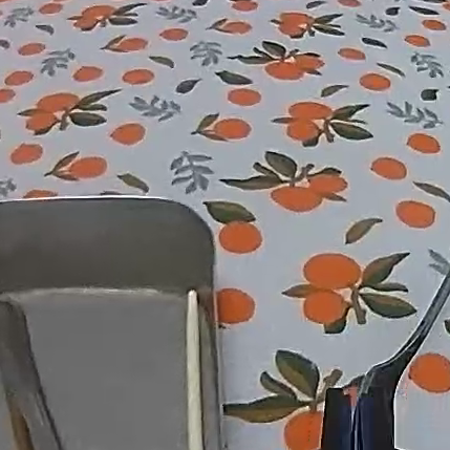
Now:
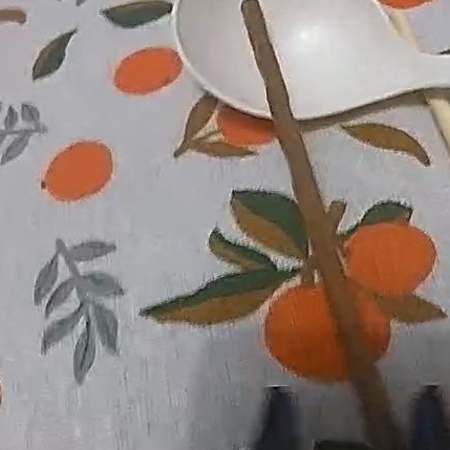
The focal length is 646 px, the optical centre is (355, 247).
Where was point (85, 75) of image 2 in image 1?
out of view
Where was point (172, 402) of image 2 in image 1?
out of view
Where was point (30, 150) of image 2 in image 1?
out of view
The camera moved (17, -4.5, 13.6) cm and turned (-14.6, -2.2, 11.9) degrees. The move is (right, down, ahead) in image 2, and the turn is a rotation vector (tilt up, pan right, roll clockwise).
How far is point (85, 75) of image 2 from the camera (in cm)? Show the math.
Same point in image 1: out of view, so can't triangulate
Estimated depth ≈ 18.5 cm
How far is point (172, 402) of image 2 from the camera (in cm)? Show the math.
Same point in image 1: out of view, so can't triangulate
Estimated depth ≈ 13.2 cm
